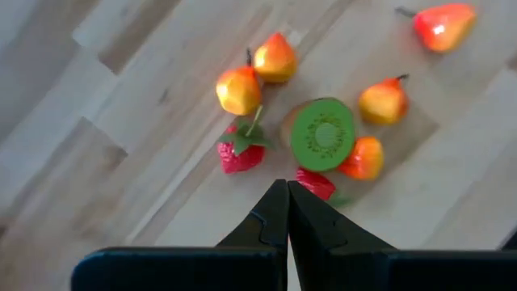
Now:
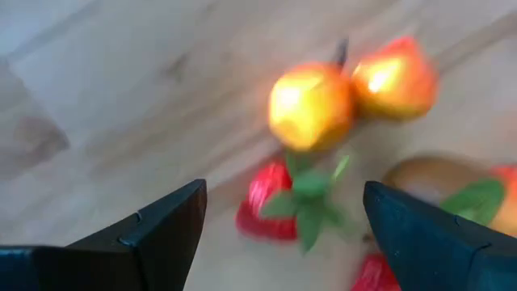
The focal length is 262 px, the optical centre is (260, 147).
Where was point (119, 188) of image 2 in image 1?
[156, 168]
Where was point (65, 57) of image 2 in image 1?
[115, 110]
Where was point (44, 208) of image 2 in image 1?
[125, 189]
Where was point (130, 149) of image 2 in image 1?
[155, 144]
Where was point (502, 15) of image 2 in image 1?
out of view
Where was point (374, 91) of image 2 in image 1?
[261, 65]
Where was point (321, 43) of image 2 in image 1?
[235, 53]
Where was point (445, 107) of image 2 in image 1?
[332, 56]
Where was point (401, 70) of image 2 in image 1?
[268, 49]
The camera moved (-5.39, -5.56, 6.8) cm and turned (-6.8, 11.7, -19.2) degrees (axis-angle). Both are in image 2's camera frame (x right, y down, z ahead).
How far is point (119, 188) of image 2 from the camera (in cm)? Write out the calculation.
In image 1: (156, 168)
Lens distortion: small
With the camera's turn undone = (156, 168) rotated by (6.8, -11.7, 19.2) degrees = (92, 89)
Disparity in y = 89 - 188 = -99 px
Pixels from centre = 89 - 147 = -58 px
Depth = (focal length * move down - pixels from centre * move ahead) / disparity = (262 * (-5.56) - (-58) * 6.8) / (-99) = (-1456.72 - (-394.4)) / (-99) = -1062.32 / (-99) = 10.7 cm
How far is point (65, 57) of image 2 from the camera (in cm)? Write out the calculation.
In image 1: (115, 110)
Lens distortion: small
With the camera's turn undone = (115, 110) rotated by (6.8, -11.7, 19.2) degrees = (60, 5)
Disparity in y = 5 - 57 = -52 px
Pixels from centre = 5 - 147 = -142 px
Depth = (focal length * move down - pixels from centre * move ahead) / disparity = (262 * (-5.56) - (-142) * 6.8) / (-52) = (-1456.72 - (-965.6)) / (-52) = -491.12 / (-52) = 9.4 cm
